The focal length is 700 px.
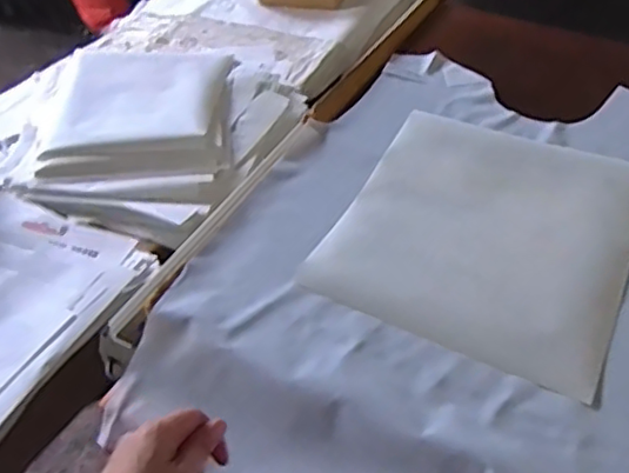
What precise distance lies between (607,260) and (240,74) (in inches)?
31.88

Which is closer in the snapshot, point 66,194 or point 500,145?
point 500,145

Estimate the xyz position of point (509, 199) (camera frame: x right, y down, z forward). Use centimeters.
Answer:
(23.0, -4.4, 81.4)

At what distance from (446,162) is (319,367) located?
1.097 feet

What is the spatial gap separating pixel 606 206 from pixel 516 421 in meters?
0.314

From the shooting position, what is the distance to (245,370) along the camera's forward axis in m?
0.672

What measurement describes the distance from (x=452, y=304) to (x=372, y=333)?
9.1 centimetres

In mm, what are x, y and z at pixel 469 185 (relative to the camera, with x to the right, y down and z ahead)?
(187, -62, 834)

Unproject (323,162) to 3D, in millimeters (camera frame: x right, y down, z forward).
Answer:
(12, -92, 875)

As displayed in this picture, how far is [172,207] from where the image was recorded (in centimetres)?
110.4

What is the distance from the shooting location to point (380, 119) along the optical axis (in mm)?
932

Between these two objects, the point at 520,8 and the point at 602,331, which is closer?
the point at 602,331

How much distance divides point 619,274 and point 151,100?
0.844 m

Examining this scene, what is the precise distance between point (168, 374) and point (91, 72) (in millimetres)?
790

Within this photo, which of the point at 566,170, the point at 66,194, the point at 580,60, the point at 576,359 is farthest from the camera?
the point at 66,194

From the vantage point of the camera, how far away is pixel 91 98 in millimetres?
1257

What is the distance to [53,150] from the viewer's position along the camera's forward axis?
1.177 m

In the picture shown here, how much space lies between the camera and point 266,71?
52.87 inches

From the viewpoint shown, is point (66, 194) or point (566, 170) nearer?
point (566, 170)

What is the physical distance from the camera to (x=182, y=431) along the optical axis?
49.5cm

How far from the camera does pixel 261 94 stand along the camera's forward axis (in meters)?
1.299

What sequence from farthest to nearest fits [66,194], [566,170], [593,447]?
[66,194], [566,170], [593,447]

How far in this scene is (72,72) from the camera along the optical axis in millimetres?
1329
